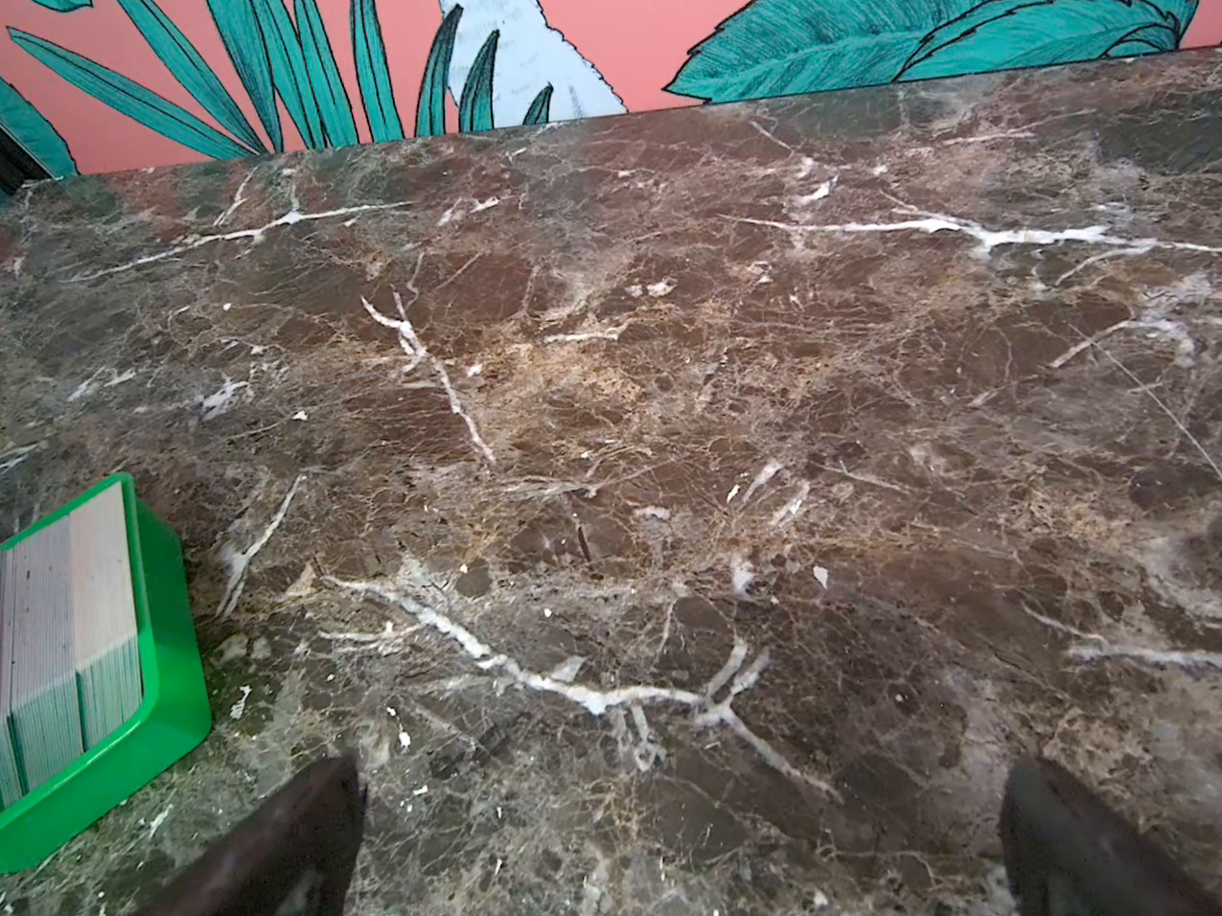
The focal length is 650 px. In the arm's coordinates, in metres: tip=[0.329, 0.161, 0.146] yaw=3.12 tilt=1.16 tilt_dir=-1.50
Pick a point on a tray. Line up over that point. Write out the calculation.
Tray: at (162, 625)
Going straight down, the gripper lands at: (759, 893)
Gap right in the image ≈ -0.224 m
Gap up in the image ≈ 0.084 m
Image right, in the arm's axes = (cos(yaw), sin(yaw)) = (cos(3.12), sin(3.12)) = (-1.000, 0.022)
Image up, in the arm's axes = (-sin(yaw), cos(yaw)) = (-0.022, -1.000)
Move = gap right × image right + gap up × image up = -0.224 × (-1.000, 0.022) + 0.084 × (-0.022, -1.000) = (0.222, -0.089) m
New position = tip + move = (0.329, 0.161) + (0.222, -0.089) = (0.551, 0.072) m
Distance to move = √(0.222² + (-0.089)²) = 0.239 m
Already lined up (within 0.02 m)? 0.239 ≥ 0.02, so no
